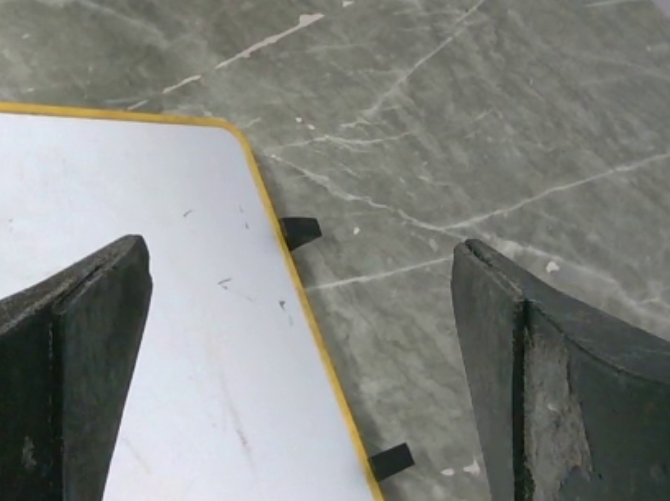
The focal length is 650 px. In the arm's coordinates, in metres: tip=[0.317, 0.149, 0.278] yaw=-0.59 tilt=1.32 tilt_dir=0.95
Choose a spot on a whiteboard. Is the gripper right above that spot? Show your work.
Whiteboard: pixel (238, 472)
Spot straight below the gripper: (265, 374)
Gap right in the image ≈ -0.011 m
Gap up in the image ≈ -0.048 m
Image right, in the arm's axes = (cos(yaw), sin(yaw)) = (cos(-0.59), sin(-0.59)) = (0.831, -0.556)
Image up, in the arm's axes = (-sin(yaw), cos(yaw)) = (0.556, 0.831)
Move = gap right × image right + gap up × image up = -0.011 × (0.831, -0.556) + (-0.048) × (0.556, 0.831) = (-0.036, -0.034) m
New position = tip + move = (0.317, 0.149) + (-0.036, -0.034) = (0.281, 0.115) m
Distance to move = √((-0.036)² + (-0.034)²) = 0.050 m
Lined up (within 0.02 m)? 0.050 ≥ 0.02, so no
